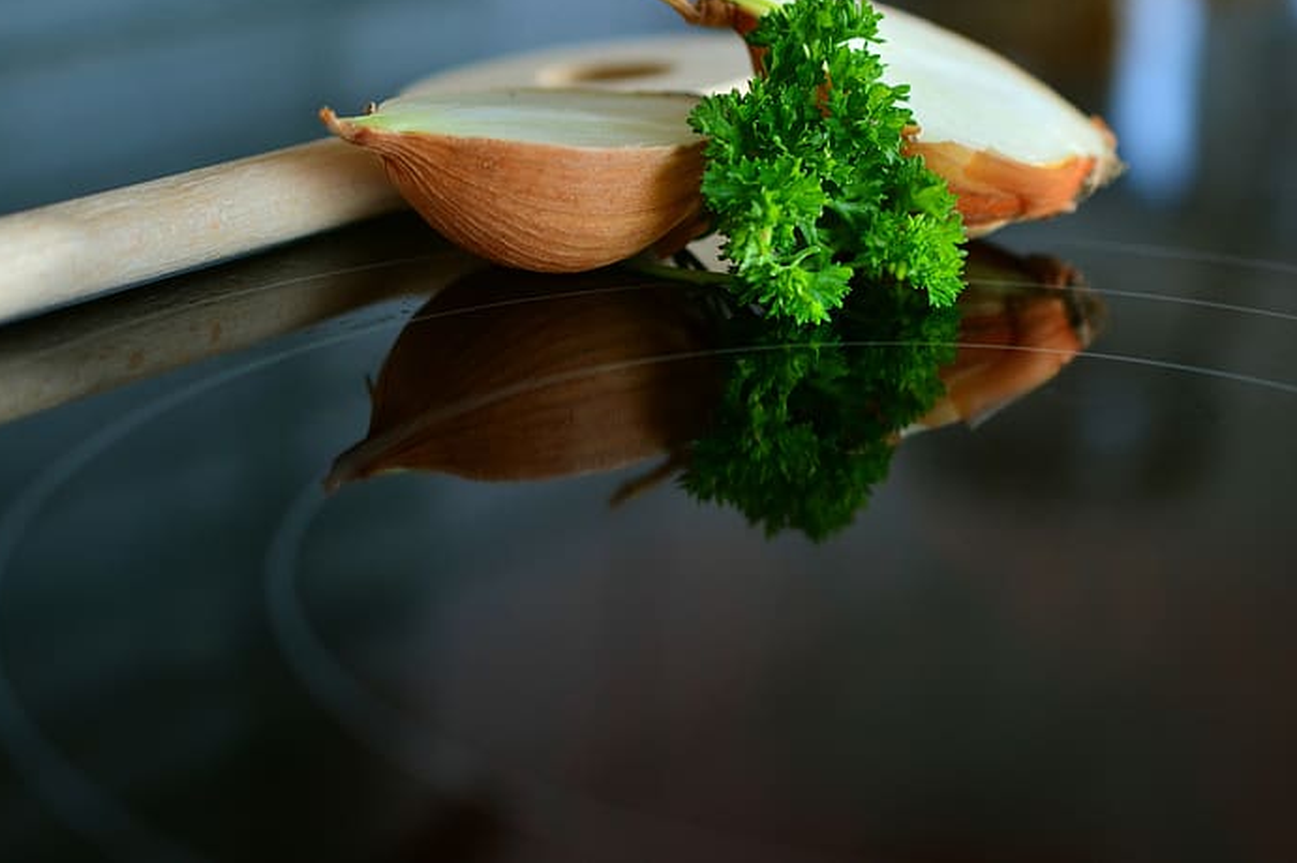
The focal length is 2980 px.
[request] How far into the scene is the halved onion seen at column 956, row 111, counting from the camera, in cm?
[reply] approximately 46.0 centimetres
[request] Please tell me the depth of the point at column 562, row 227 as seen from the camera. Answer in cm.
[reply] approximately 43.5 centimetres
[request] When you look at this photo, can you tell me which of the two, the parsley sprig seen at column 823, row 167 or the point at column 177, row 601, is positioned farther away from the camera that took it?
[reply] the parsley sprig seen at column 823, row 167
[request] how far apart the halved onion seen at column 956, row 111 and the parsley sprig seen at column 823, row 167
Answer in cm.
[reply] approximately 3.7 centimetres
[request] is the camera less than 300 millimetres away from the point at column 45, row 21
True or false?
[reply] false
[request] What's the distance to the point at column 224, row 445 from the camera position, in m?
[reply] approximately 0.392 metres
